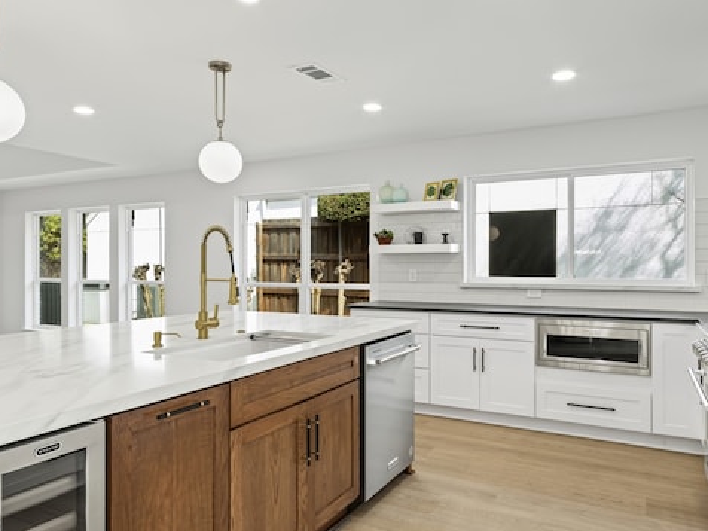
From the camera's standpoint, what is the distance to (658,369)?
11.6 ft

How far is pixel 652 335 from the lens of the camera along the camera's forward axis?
3547mm

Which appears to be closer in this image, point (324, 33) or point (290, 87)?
point (324, 33)

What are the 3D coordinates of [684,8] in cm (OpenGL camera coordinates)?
(150, 117, -238)

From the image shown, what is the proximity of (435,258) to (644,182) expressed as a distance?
5.98ft

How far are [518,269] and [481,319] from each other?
754 millimetres

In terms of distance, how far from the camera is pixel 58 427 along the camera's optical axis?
1.30 meters

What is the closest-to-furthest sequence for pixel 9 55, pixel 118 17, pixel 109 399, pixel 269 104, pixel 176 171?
pixel 109 399
pixel 118 17
pixel 9 55
pixel 269 104
pixel 176 171

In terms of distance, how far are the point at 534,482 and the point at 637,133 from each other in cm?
272

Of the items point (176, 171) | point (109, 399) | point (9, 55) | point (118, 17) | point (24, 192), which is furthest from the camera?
point (24, 192)

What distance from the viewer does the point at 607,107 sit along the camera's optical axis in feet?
12.7

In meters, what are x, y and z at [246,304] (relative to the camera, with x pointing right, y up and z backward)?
(-1.23, -0.44, -6.22)

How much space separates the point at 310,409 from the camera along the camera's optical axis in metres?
2.25

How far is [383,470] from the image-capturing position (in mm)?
2832

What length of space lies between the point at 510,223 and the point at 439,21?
2440 mm

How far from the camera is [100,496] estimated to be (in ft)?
4.61

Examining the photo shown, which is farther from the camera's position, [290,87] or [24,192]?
[24,192]

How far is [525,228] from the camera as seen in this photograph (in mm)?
4593

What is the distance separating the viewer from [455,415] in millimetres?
4363

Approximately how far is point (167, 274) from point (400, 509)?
4.78m

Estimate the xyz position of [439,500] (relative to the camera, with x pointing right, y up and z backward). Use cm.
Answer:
(45, -123, -281)

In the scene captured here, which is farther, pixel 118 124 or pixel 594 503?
pixel 118 124

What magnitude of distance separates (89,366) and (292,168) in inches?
165
